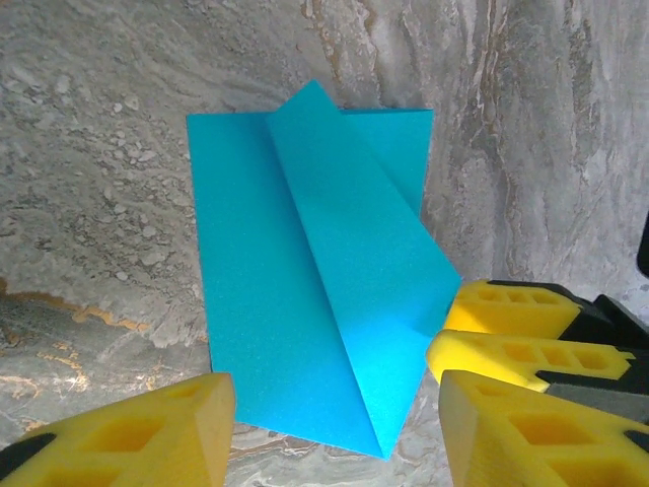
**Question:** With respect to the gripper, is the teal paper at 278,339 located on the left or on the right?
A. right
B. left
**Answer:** B. left

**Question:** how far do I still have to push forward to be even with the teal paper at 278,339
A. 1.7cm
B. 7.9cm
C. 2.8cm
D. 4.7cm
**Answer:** D. 4.7cm

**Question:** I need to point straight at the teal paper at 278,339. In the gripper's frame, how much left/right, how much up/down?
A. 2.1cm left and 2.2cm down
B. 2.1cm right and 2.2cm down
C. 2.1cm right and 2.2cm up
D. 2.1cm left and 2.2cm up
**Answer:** A. 2.1cm left and 2.2cm down

